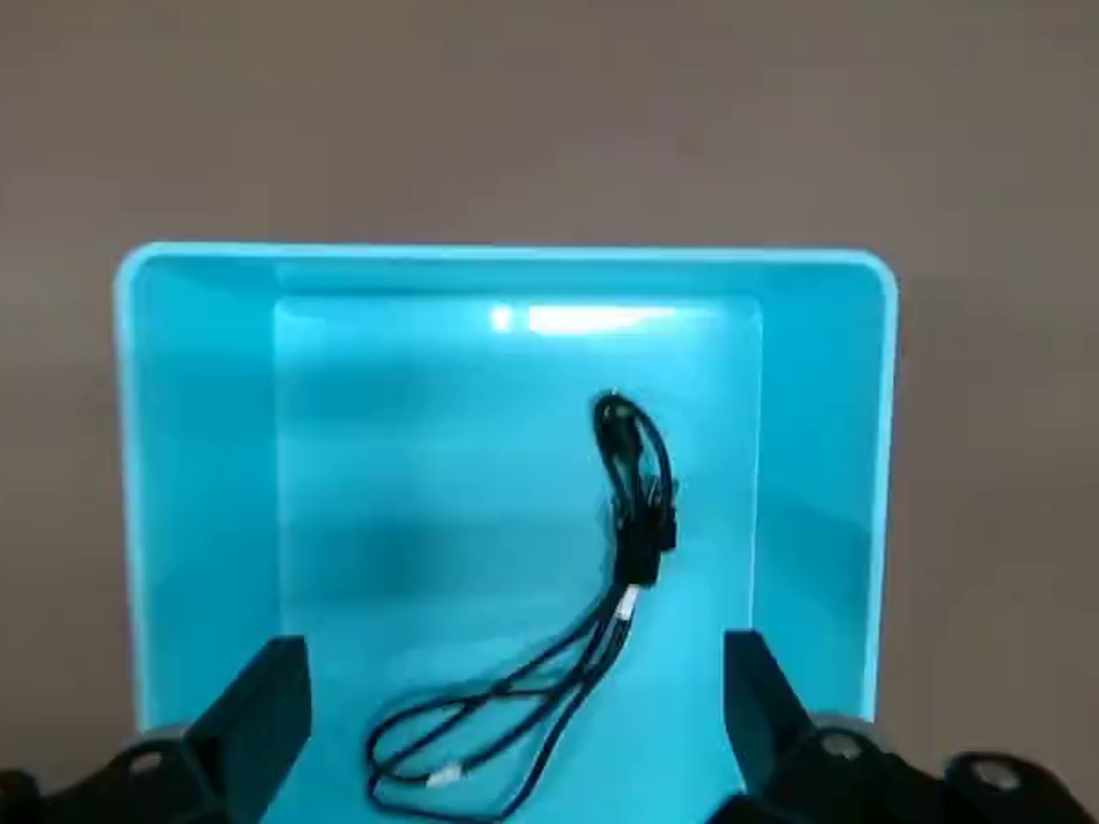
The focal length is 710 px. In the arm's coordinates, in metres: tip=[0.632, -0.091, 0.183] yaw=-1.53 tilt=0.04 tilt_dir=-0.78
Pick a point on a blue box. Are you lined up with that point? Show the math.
Blue box: pixel (366, 470)
Where the gripper would land: (531, 478)
Error right in the image ≈ -0.075 m
Error up in the image ≈ 0.005 m
Image right, in the arm's axes = (cos(yaw), sin(yaw)) = (cos(-1.53), sin(-1.53)) = (0.041, -0.999)
Image up, in the arm's axes = (-sin(yaw), cos(yaw)) = (0.999, 0.041)
Move = error right · image right + error up · image up = -0.075 · (0.041, -0.999) + 0.005 · (0.999, 0.041) = (0.002, 0.075) m
Goal = tip + move = (0.632, -0.091) + (0.002, 0.075) = (0.634, -0.016) m
Length of the move = √(0.002² + 0.075²) = 0.075 m
Lined up (within 0.02 m)? 0.075 ≥ 0.02, so no
